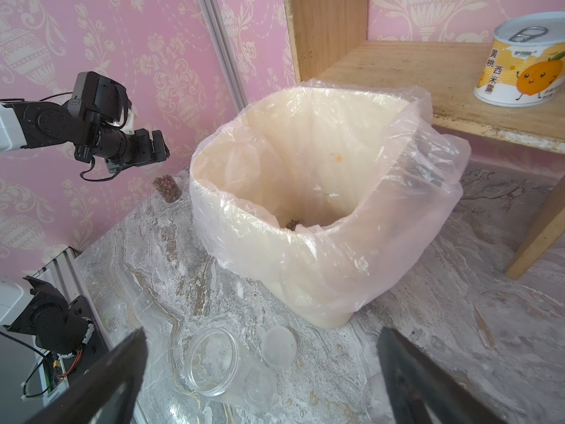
- Could a parallel gripper set to 3.5 cm close around the round lid seen at (277, 342)? Return a boolean.
- False
- Which object, the round lid seen at (277, 342) or the yellow tin, has more distance to the camera?
- The round lid
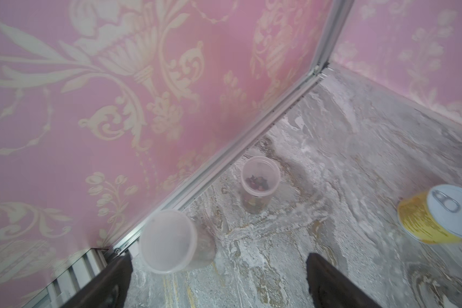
- Could a parallel gripper set to 10 cm close around the translucent round lid seen at (169, 235)? Return a boolean.
- True
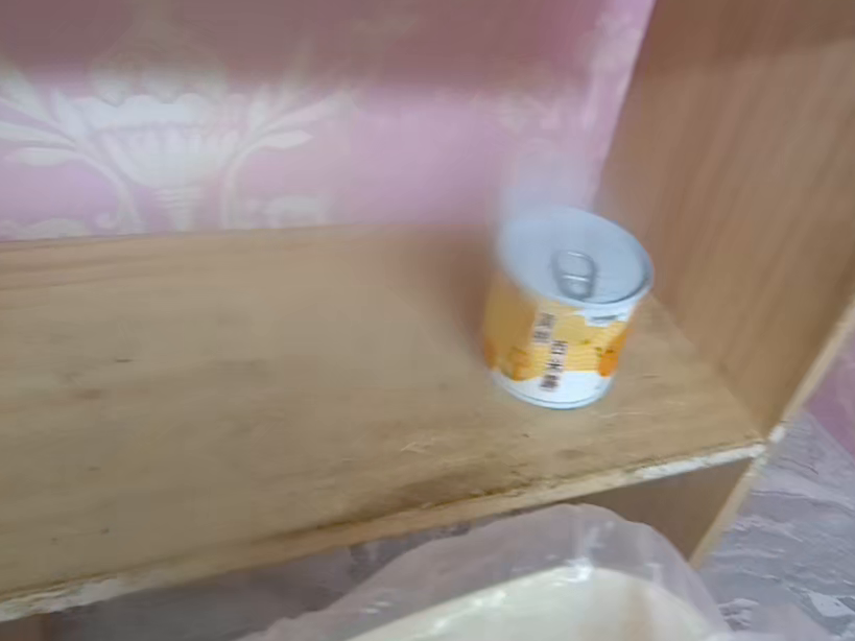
- Could a parallel gripper set to 5 cm close around the yellow-and-white tin? Return a boolean.
- False
